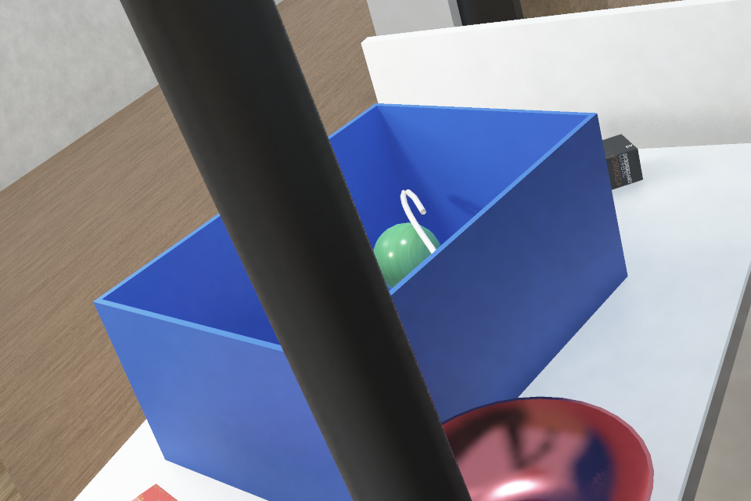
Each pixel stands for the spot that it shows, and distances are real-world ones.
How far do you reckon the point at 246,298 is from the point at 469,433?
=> Roughly 286mm.
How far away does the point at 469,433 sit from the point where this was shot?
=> Roughly 837mm.
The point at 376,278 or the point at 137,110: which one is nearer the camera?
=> Should be the point at 376,278.
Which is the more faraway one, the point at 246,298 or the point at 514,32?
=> The point at 514,32 is the farther one.
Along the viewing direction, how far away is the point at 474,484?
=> 826mm or so.
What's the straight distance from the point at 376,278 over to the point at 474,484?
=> About 376mm apart.
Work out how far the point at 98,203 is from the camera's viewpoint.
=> Roughly 4029mm from the viewpoint.
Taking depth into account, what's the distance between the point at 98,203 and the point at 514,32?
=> 2944mm
